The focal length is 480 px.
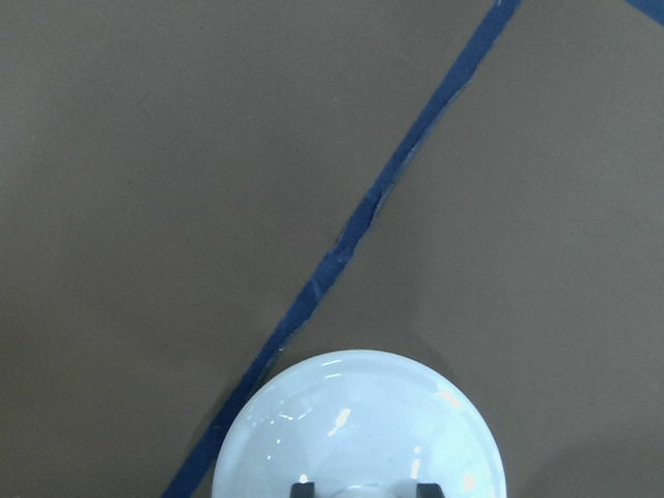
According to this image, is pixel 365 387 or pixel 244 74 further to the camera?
pixel 244 74

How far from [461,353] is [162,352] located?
0.118 meters

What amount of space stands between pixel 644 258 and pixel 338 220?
4.97 inches

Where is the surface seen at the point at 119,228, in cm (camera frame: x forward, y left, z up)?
(19.3, 8.5, 0.9)

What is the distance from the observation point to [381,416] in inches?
6.91

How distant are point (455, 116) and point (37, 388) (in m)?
0.199

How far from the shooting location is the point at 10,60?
196mm

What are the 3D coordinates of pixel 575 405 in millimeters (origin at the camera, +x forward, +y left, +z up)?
(193, -97, -61)

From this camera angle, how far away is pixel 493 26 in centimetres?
20.1

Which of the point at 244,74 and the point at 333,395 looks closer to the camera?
the point at 333,395

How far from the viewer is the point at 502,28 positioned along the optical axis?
0.658ft

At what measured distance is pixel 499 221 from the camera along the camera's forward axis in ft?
0.643

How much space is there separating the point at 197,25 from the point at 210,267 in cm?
10.0

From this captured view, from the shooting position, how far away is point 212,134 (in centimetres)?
19.6

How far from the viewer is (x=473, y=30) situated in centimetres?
20.0

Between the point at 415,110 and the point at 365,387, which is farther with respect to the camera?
the point at 415,110

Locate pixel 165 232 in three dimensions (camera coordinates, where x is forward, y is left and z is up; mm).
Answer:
(193, 67, 8)

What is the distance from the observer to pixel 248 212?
0.637 ft

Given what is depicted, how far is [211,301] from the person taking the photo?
7.56 inches

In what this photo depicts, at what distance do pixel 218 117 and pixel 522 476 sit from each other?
7.41 inches

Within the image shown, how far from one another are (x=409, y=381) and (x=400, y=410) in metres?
0.011
